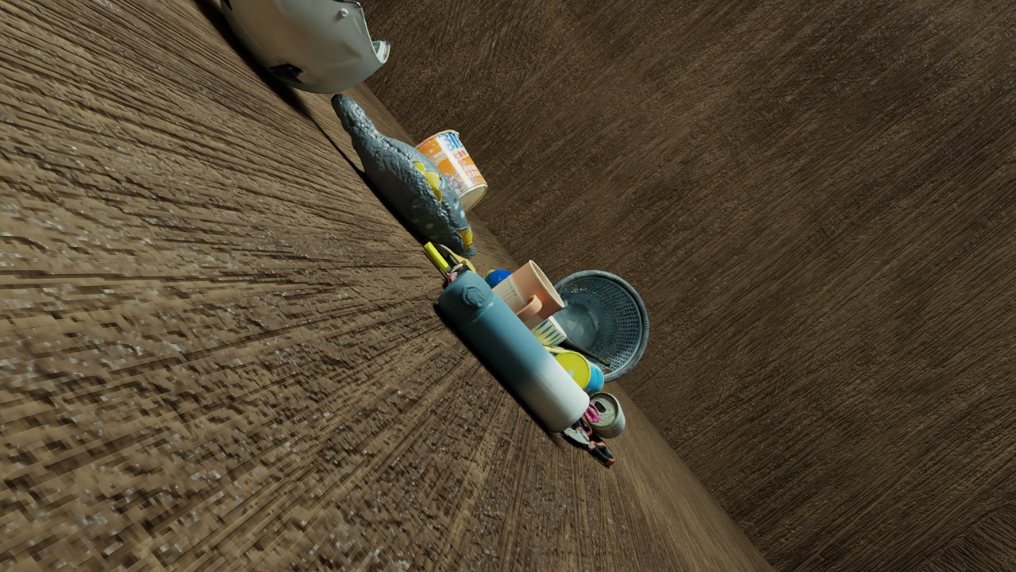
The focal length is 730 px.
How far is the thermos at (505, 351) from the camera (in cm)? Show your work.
Opposite edges: (450, 284), (575, 423)
Actual size parallel to the image plane ≈ 22.0 cm
Size in the image = sqrt((575 - 450)^2 + (423 - 284)^2) = 187 px
Distance from the camera = focal length * actual size / size in the image = 730 * 22.0 / 187 = 85.9 cm
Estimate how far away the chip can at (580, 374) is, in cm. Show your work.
Opposite edges: (565, 350), (600, 391)
Actual size parallel to the image plane ≈ 9.6 cm
Size in the image = sqrt((600 - 565)^2 + (391 - 350)^2) = 54 px
Distance from the camera = focal length * actual size / size in the image = 730 * 9.6 / 54 = 129.8 cm
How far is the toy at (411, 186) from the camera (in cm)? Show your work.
Opposite edges: (331, 102), (475, 247)
Actual size parallel to the image plane ≈ 31.4 cm
Size in the image = sqrt((475 - 331)^2 + (247 - 102)^2) = 204 px
Distance from the camera = focal length * actual size / size in the image = 730 * 31.4 / 204 = 112.4 cm
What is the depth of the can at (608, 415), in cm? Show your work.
Opposite edges: (607, 392), (607, 438)
Actual size parallel to the image plane ≈ 7.5 cm
Size in the image = 438 - 392 = 46 px
Distance from the camera = focal length * actual size / size in the image = 730 * 7.5 / 46 = 119.0 cm
